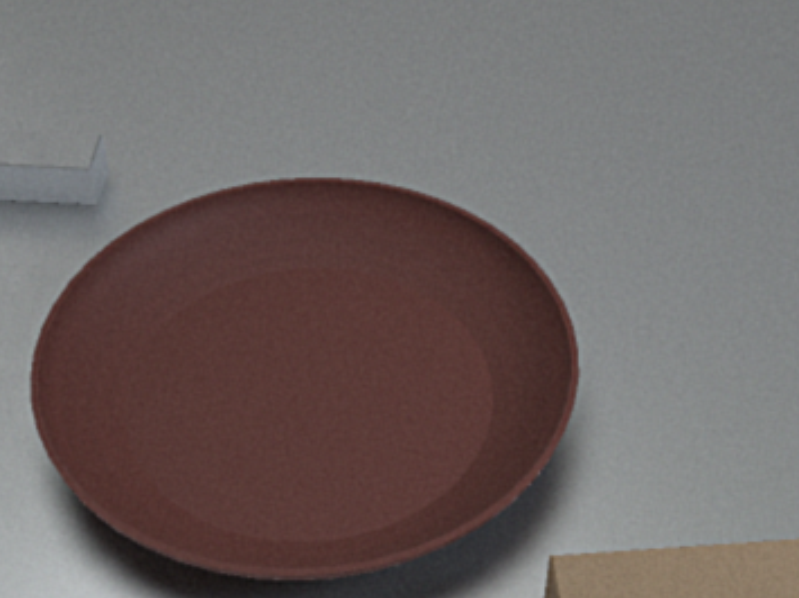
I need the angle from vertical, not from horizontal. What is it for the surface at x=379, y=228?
around 54 degrees
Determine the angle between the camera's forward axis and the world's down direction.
around 46 degrees
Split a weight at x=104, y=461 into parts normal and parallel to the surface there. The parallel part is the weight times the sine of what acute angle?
around 30 degrees
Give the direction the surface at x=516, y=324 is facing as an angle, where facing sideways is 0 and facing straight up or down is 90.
around 57 degrees
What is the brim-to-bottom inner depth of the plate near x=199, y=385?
around 0.021 meters
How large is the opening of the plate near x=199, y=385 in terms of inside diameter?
around 0.179 meters
